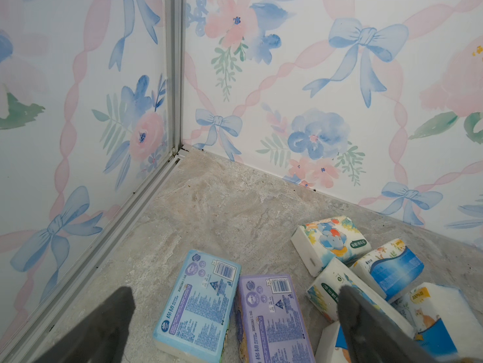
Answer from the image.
(1) How do I get my jaws over to the light blue pack at (198, 302)? Need all three directions. Give it in millimeters. No need to be exact.
Solution: Move 57 millimeters to the left, 230 millimeters down and 150 millimeters forward.
(2) What advance is still needed to bring the fingertips level with the lavender pack at (270, 320)? Give it in millimeters. No need to be exact.
Solution: The lavender pack at (270, 320) is 142 millimeters ahead.
(3) How far above or below the gripper's pointing line does the lavender pack at (270, 320) sit in the in-hand camera? Give it in millimeters. No need to be exact.
Solution: Should be 258 millimeters down.
(4) Left or right of the claw is the lavender pack at (270, 320)?
Solution: For the lavender pack at (270, 320), it's right.
